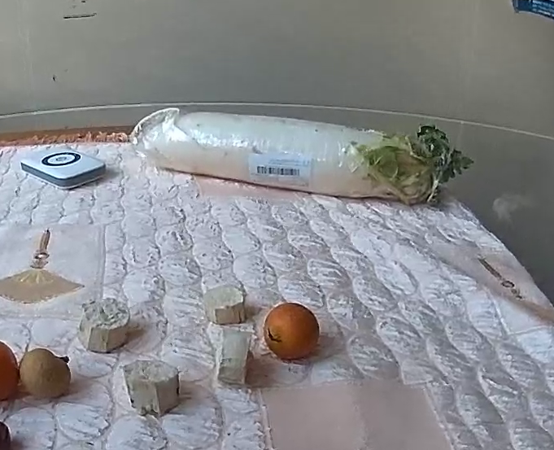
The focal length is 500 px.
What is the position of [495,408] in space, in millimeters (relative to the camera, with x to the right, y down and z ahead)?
(137, 103, 270)

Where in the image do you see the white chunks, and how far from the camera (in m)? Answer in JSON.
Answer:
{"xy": [153, 385], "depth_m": 0.235}

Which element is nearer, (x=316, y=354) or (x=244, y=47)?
(x=316, y=354)

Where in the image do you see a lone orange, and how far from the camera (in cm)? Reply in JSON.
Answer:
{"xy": [291, 330], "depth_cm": 28.1}

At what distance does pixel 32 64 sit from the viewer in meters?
0.737

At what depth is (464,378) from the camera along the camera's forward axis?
0.952ft

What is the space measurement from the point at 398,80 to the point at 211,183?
0.538 metres

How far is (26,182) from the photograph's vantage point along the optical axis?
0.488 metres

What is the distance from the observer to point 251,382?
273mm

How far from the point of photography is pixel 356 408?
0.858 feet

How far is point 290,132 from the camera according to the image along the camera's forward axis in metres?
0.487

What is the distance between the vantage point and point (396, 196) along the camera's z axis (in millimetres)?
502

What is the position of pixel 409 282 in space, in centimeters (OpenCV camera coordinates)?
(10.4, 4.1, 37.9)

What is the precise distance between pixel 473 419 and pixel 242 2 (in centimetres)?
72.2

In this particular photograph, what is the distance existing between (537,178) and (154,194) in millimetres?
938

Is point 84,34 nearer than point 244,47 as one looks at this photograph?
Yes

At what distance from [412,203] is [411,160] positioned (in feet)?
0.160

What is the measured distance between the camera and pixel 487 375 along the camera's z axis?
295 mm

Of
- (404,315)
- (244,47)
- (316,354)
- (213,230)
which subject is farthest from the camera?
(244,47)
